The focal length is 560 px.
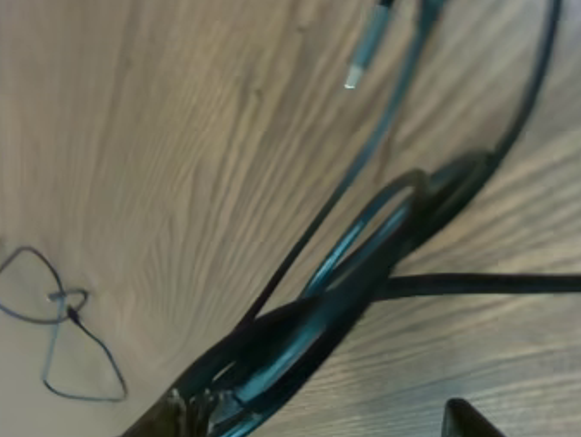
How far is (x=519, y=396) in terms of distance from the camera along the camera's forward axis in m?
0.263

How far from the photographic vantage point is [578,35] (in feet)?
0.560

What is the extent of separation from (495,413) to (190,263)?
0.269m

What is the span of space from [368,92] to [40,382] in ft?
3.023

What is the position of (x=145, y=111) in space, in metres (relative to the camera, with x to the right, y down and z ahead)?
(-0.100, -0.075, 0.398)

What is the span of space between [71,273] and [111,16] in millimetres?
462

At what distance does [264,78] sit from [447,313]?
15.0cm

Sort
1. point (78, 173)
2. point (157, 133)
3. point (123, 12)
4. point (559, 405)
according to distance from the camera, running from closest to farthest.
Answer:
point (559, 405) → point (123, 12) → point (157, 133) → point (78, 173)

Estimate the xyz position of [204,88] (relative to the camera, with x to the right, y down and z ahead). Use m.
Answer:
(-0.050, -0.076, 0.333)

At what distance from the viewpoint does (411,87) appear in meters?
0.226

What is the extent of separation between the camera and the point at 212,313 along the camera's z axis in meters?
0.480

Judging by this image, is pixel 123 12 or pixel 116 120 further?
pixel 116 120

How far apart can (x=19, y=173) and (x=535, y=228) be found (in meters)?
0.649

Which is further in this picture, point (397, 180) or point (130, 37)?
point (130, 37)

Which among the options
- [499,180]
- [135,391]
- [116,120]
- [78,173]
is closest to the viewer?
[499,180]

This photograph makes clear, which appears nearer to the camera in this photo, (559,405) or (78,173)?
(559,405)

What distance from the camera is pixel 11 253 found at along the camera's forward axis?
3.202 ft

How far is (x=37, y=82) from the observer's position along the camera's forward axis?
52.0 cm

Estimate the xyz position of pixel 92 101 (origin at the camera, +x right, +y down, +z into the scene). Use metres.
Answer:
(-0.156, -0.093, 0.455)

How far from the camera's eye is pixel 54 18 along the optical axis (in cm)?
43.2

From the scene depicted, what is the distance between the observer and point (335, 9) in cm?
23.6

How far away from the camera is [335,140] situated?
273 mm

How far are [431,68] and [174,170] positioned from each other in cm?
23.8
